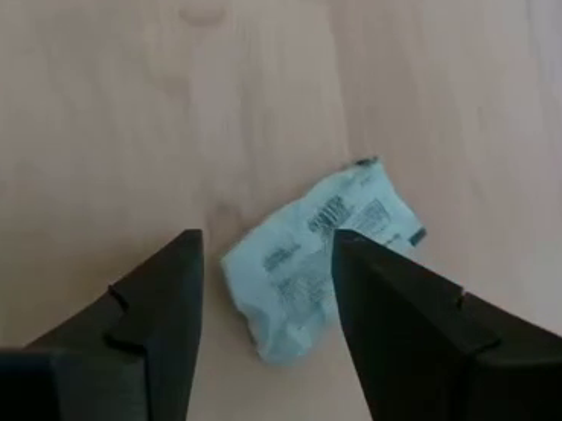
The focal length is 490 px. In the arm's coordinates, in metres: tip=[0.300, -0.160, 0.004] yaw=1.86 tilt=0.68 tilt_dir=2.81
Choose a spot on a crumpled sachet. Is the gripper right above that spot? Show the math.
Crumpled sachet: at (316, 261)
Going straight down, the gripper lands at: (236, 247)
Gap right in the image: about 0.023 m
Gap up in the image: about -0.003 m
Image right, in the arm's axes = (cos(yaw), sin(yaw)) = (cos(1.86), sin(1.86)) = (-0.285, 0.958)
Image up, in the arm's axes = (-sin(yaw), cos(yaw)) = (-0.958, -0.285)
Move = gap right * image right + gap up * image up = 0.023 * (-0.285, 0.958) + (-0.003) * (-0.958, -0.285) = (-0.004, 0.023) m
Goal = tip + move = (0.300, -0.160) + (-0.004, 0.023) = (0.296, -0.137) m
Length of the move = sqrt((-0.004)^2 + 0.023^2) = 0.023 m
Lined up (within 0.02 m)? 0.023 >= 0.02, so no
